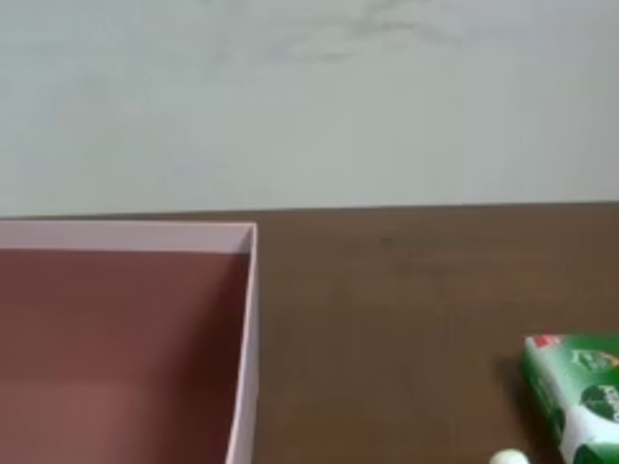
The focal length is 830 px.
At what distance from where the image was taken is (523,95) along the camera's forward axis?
0.623 m

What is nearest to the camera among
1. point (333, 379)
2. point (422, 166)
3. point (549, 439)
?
point (549, 439)

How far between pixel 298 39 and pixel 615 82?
23.0cm

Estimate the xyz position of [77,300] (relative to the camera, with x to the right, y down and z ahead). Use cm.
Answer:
(-11.4, 3.3, 39.1)

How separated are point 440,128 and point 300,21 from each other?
13.0 centimetres

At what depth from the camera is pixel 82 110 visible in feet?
1.938

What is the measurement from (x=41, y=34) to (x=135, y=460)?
33.2 cm

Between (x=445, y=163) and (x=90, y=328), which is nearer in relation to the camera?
(x=90, y=328)

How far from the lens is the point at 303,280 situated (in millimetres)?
530

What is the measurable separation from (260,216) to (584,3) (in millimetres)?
266

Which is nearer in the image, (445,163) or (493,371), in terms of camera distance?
(493,371)

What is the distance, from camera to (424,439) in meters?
0.387

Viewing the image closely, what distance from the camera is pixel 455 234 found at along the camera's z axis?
23.71 inches

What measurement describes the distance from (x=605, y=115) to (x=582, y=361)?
0.946 feet

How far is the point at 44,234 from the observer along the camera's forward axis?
0.375 metres

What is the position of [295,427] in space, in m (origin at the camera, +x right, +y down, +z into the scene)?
(-0.007, 0.094, 0.392)

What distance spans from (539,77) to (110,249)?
36.9 cm

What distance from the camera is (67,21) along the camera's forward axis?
563 millimetres

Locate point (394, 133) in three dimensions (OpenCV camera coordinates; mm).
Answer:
(60, -71, 625)

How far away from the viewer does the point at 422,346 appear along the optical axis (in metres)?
0.463

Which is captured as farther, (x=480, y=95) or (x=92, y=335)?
(x=480, y=95)

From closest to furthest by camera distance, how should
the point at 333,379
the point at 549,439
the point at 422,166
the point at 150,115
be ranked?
1. the point at 549,439
2. the point at 333,379
3. the point at 150,115
4. the point at 422,166

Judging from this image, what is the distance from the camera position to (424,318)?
0.493 metres
